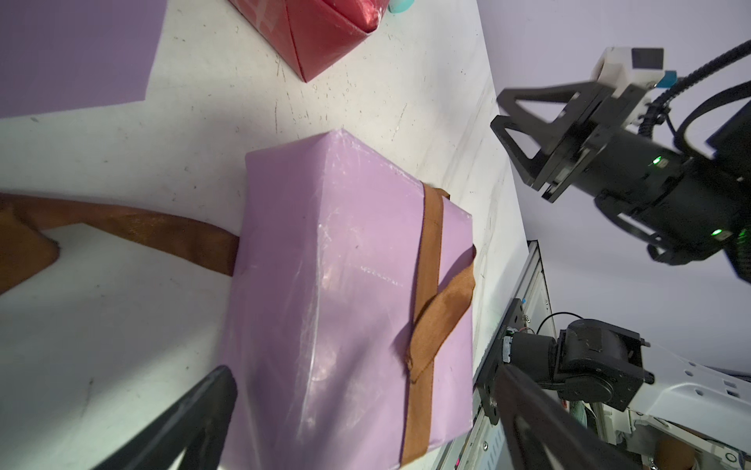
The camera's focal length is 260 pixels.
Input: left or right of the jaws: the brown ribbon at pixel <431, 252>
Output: Right
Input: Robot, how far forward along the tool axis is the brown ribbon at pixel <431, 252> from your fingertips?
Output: Approximately 5.6 centimetres
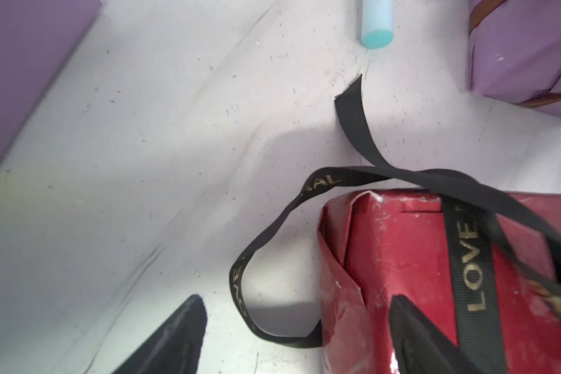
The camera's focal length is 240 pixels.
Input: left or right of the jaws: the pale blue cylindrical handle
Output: Right
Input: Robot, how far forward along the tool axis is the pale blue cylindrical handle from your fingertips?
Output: Approximately 16.4 centimetres
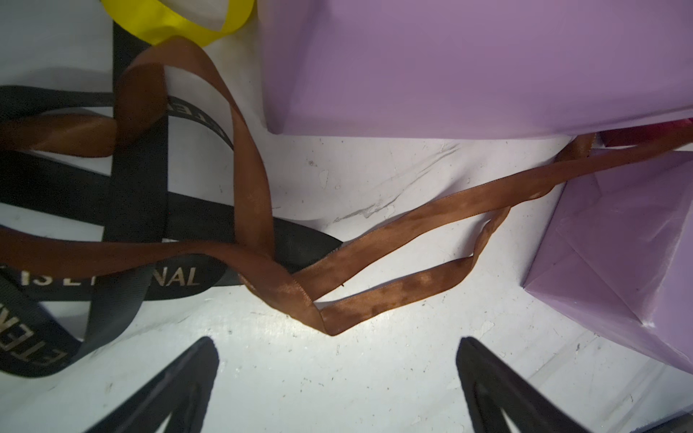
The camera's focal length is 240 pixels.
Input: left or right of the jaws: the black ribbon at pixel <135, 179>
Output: Left
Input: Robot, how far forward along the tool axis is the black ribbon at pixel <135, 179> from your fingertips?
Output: Approximately 6.2 centimetres
